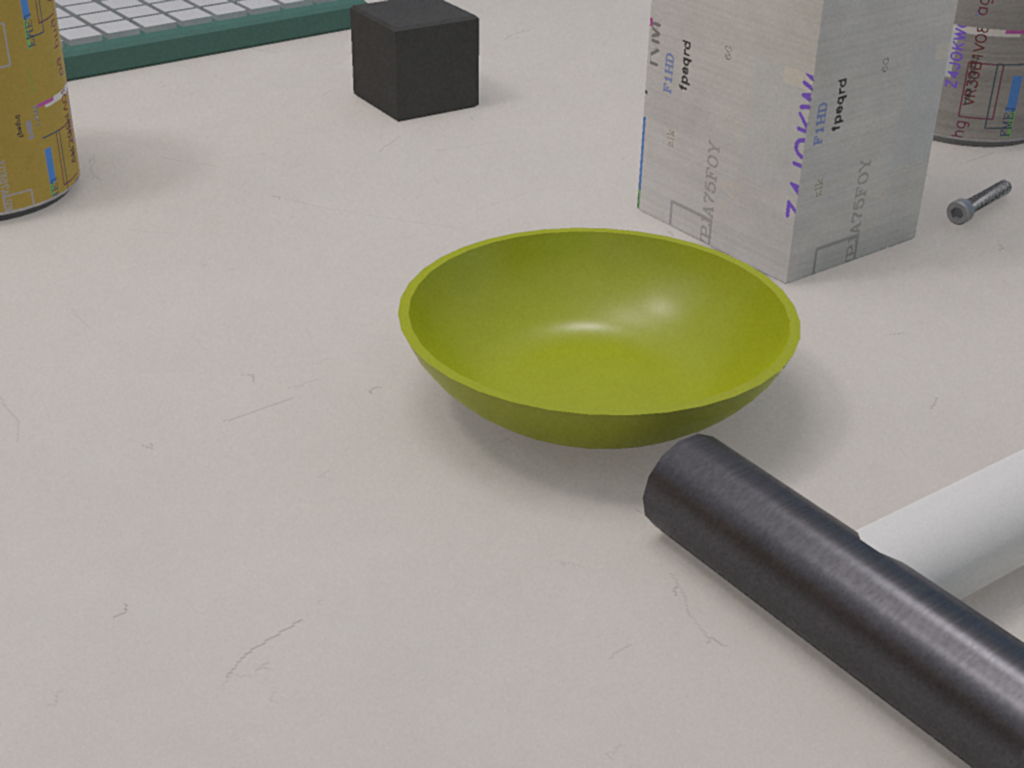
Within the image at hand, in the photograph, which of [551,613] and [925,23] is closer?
[551,613]

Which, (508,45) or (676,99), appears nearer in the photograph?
(676,99)

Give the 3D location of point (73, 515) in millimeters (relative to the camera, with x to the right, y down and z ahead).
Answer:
(-112, 34, 353)

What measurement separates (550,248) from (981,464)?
5.77 inches

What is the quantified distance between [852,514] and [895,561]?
2.29 inches

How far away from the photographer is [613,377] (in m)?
0.411

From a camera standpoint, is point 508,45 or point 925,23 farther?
point 508,45

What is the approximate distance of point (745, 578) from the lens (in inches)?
12.48

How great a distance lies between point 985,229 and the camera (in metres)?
0.519

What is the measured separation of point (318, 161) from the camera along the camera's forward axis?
0.566 m

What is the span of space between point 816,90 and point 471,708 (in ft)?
0.795

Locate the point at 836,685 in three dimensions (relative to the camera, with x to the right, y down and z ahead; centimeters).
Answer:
(7.1, 6.6, 30.5)

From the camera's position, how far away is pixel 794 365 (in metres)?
0.427

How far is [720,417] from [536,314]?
0.091 meters

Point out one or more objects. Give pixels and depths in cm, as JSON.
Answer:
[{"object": "bowl", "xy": [598, 334], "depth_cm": 43.3}, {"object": "bolt", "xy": [976, 202], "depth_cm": 52.5}]

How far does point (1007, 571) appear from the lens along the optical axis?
1.069 feet

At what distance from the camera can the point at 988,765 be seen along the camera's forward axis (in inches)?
10.64

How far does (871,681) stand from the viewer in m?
0.292
